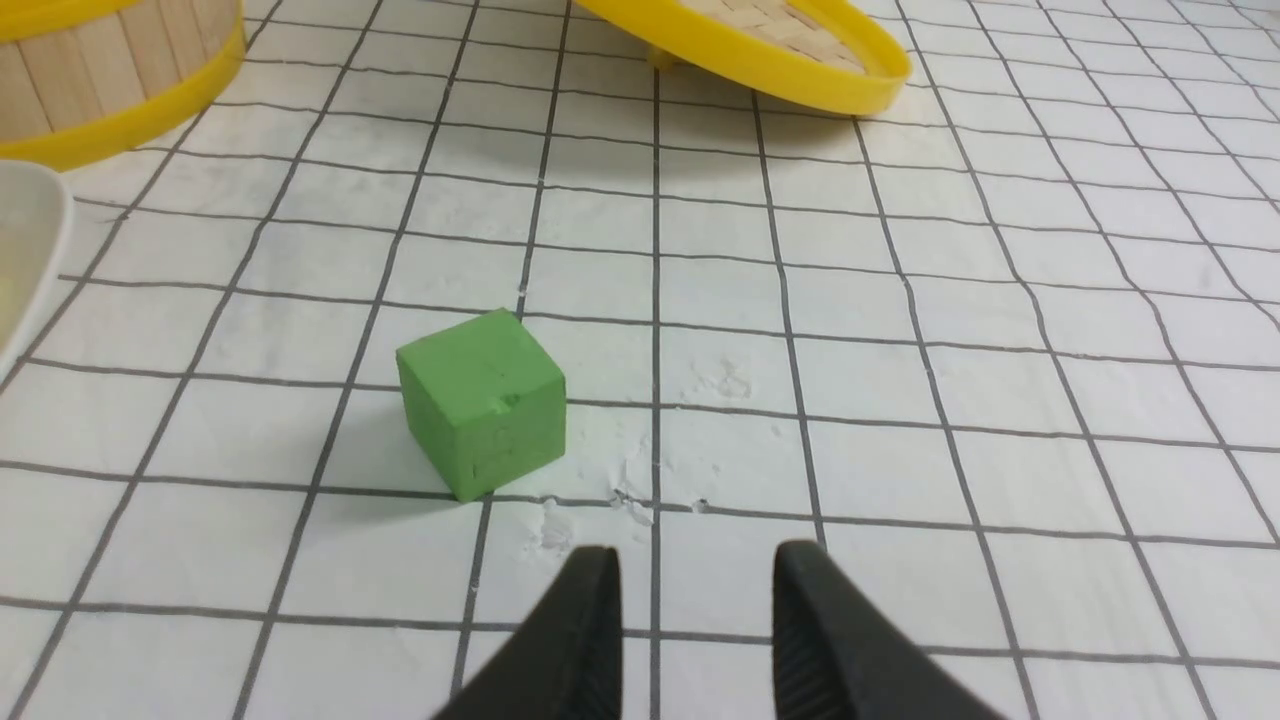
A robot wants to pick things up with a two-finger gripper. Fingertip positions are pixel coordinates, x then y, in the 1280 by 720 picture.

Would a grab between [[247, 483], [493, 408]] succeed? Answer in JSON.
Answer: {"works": false, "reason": "finger_hits_object"}

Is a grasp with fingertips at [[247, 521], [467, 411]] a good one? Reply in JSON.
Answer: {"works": false, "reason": "finger_hits_object"}

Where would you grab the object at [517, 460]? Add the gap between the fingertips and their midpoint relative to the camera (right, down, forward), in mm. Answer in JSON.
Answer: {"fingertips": [[376, 485], [593, 394]], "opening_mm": 69, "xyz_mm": [-48, 17, 261]}

